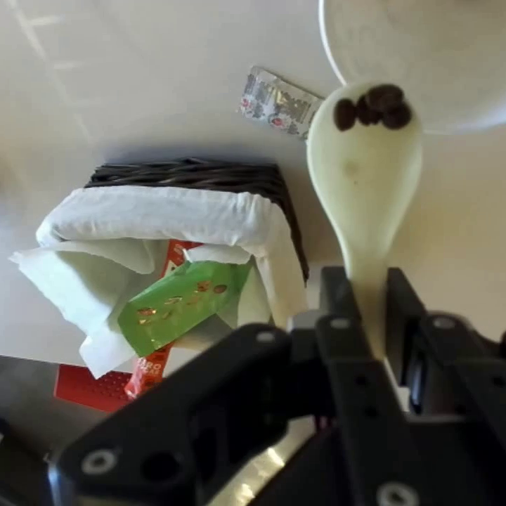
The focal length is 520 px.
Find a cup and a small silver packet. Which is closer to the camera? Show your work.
Cup: at (468, 77), depth ≈ 19.6 cm
Small silver packet: at (277, 103), depth ≈ 33.3 cm
Compare the depths: 19.6 < 33.3
Answer: cup
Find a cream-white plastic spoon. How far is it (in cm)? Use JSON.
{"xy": [366, 171], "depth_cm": 15.6}
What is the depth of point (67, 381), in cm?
84.2
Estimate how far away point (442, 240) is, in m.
0.388
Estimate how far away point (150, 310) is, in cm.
34.0
